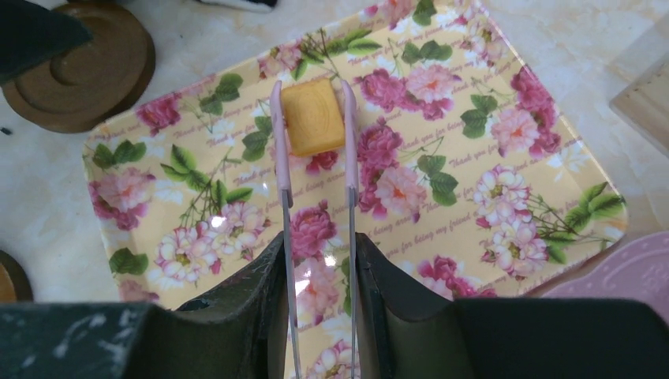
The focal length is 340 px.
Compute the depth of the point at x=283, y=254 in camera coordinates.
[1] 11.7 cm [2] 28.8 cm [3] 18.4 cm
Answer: [1]
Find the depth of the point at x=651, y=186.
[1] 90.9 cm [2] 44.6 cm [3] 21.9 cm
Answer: [3]
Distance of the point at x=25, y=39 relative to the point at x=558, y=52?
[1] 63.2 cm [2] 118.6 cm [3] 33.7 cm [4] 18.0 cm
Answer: [3]
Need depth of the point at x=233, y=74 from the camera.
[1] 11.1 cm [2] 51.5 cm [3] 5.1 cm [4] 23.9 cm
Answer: [4]
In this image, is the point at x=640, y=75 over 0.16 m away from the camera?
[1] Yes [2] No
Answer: [1]
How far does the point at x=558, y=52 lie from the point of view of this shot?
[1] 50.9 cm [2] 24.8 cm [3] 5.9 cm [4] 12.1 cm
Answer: [2]
